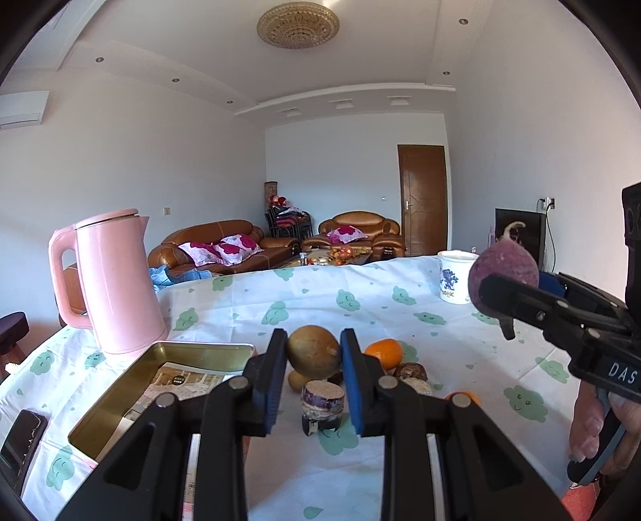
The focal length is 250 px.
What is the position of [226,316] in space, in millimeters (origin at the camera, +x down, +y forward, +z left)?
(79, 437, 164)

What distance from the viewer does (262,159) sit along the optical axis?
14.825 ft

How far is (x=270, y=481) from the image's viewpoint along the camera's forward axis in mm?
139

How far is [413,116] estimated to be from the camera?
11.685 ft

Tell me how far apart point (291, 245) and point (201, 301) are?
327.1 cm

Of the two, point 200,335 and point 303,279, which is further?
point 303,279

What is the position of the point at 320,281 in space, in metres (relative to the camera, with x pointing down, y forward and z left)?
(0.016, 0.511, -0.015)

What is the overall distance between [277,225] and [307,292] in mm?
3853

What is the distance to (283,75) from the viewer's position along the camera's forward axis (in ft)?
8.392

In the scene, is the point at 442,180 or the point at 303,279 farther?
the point at 442,180

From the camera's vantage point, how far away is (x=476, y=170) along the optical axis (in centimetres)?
249.7

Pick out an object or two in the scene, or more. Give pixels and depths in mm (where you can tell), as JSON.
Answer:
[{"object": "tin", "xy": [119, 404]}, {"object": "small brown-green fruit", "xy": [313, 350], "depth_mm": 105}]

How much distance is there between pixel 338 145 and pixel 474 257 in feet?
14.369

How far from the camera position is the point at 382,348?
265mm

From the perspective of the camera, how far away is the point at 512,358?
0.240m

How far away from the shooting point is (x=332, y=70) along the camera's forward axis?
2.503m

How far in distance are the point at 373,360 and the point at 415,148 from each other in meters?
4.683

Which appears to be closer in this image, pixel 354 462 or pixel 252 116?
pixel 354 462
